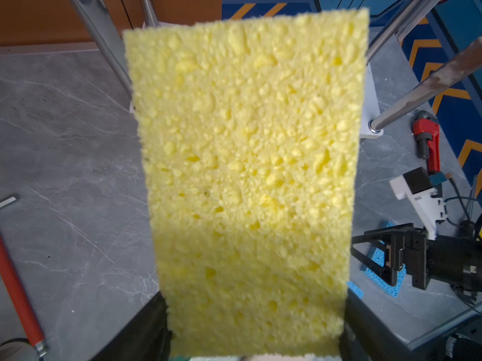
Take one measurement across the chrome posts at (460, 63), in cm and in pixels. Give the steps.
Actual span ~ 3.1 cm
Edges: (455, 56), (468, 75)
Span in pixels = sqrt((468 - 455)**2 + (75 - 56)**2) = 23 px
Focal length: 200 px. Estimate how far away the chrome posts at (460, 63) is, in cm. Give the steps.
Depth = focal length * actual span / span in pixels = 200 * 3.1 / 23 = 27.0 cm
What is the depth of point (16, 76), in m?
0.384
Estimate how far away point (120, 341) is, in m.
0.061
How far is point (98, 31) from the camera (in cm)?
21.2
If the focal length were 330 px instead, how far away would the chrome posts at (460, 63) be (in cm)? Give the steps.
Depth = focal length * actual span / span in pixels = 330 * 3.1 / 23 = 44.5 cm
